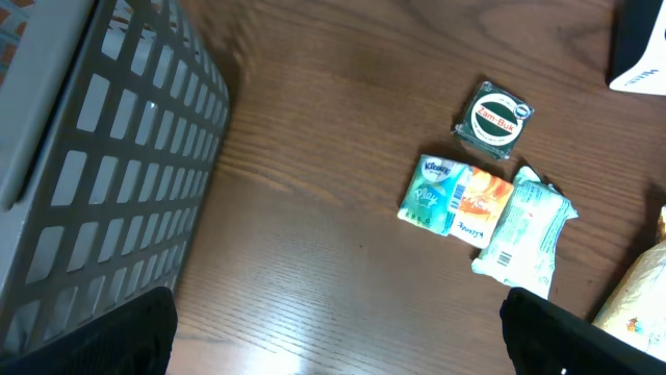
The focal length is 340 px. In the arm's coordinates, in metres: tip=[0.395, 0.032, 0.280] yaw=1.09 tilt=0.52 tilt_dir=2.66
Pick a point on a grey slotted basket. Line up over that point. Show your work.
Grey slotted basket: pixel (98, 222)
Spot straight below the gripper: (334, 234)
Gap right in the image ~ -0.133 m
Gap up in the image ~ 0.019 m
Image right, in the arm's axes = (cos(yaw), sin(yaw)) = (cos(1.09), sin(1.09)) = (0.462, 0.887)
Image up, in the arm's axes = (-sin(yaw), cos(yaw)) = (-0.887, 0.462)
Move = gap right * image right + gap up * image up = -0.133 * (0.462, 0.887) + 0.019 * (-0.887, 0.462) = (-0.078, -0.109) m
Target = tip + move = (0.395, 0.032) + (-0.078, -0.109) = (0.317, -0.077) m
Length of the move = sqrt((-0.078)**2 + (-0.109)**2) = 0.134 m
Already lined up (within 0.02 m)? 0.134 >= 0.02, so no
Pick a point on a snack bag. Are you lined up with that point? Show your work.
Snack bag: pixel (516, 259)
Spot straight below the gripper: (334, 234)
Gap right in the image ~ 0.188 m
Gap up in the image ~ -0.023 m
Image right, in the arm's axes = (cos(yaw), sin(yaw)) = (cos(1.09), sin(1.09)) = (0.462, 0.887)
Image up, in the arm's axes = (-sin(yaw), cos(yaw)) = (-0.887, 0.462)
Move = gap right * image right + gap up * image up = 0.188 * (0.462, 0.887) + (-0.023) * (-0.887, 0.462) = (0.107, 0.156) m
Target = tip + move = (0.395, 0.032) + (0.107, 0.156) = (0.502, 0.188) m
Length of the move = sqrt(0.107**2 + 0.156**2) = 0.189 m
Lined up (within 0.02 m)? 0.189 >= 0.02, so no
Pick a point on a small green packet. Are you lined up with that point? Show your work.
Small green packet: pixel (497, 114)
Spot straight below the gripper: (334, 234)
Gap right in the image ~ 0.172 m
Gap up in the image ~ 0.130 m
Image right, in the arm's axes = (cos(yaw), sin(yaw)) = (cos(1.09), sin(1.09)) = (0.462, 0.887)
Image up, in the arm's axes = (-sin(yaw), cos(yaw)) = (-0.887, 0.462)
Move = gap right * image right + gap up * image up = 0.172 * (0.462, 0.887) + 0.130 * (-0.887, 0.462) = (-0.036, 0.213) m
Target = tip + move = (0.395, 0.032) + (-0.036, 0.213) = (0.359, 0.245) m
Length of the move = sqrt((-0.036)**2 + 0.213**2) = 0.216 m
Lined up (within 0.02 m)? 0.216 >= 0.02, so no
